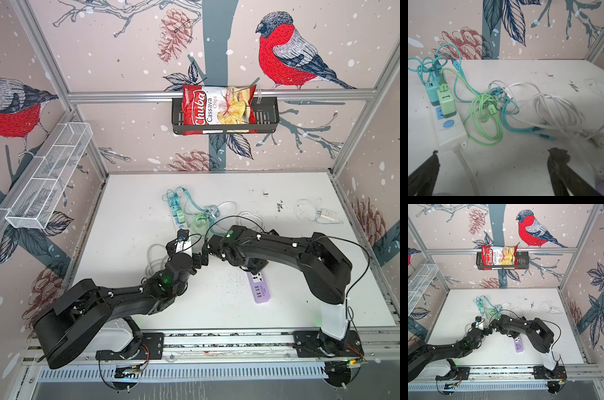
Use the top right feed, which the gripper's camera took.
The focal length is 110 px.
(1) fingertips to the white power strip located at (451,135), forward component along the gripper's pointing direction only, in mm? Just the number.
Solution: 89
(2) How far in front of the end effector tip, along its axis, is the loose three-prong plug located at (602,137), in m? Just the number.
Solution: 0.12
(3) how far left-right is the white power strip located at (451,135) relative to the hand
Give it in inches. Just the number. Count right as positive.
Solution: -3
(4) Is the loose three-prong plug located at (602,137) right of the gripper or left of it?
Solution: right
